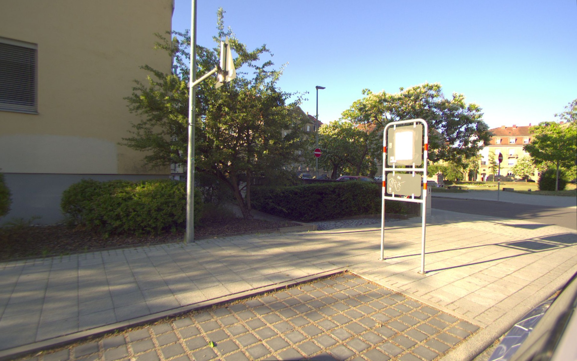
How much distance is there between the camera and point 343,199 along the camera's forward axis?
12119mm

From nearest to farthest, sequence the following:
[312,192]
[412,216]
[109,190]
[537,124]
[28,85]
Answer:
[109,190] < [28,85] < [412,216] < [312,192] < [537,124]

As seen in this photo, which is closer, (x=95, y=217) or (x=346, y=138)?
(x=95, y=217)

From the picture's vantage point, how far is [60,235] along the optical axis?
18.1 ft

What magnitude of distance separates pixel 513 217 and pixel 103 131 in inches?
526

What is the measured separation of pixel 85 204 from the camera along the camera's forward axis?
575 cm

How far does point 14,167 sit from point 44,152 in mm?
620

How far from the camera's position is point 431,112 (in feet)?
83.5

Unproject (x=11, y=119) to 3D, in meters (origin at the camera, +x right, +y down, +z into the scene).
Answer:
(-5.88, -1.18, 6.42)

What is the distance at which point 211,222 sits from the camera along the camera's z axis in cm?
692

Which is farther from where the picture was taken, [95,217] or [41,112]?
[41,112]

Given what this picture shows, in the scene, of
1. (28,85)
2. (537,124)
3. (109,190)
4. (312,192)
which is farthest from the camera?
(537,124)

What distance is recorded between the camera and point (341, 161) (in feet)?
160

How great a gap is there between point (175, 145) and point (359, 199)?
24.8ft

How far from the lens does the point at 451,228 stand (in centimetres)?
802

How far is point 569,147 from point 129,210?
35.7m

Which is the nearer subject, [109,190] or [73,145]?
[109,190]

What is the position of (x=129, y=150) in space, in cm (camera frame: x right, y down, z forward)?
(-398, -65, 766)

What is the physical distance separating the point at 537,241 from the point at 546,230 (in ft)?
5.48

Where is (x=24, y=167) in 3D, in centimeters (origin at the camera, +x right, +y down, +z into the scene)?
(-572, -20, 655)

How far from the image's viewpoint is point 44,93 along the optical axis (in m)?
6.71

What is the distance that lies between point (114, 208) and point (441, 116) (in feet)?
103

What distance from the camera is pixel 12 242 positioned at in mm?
4885
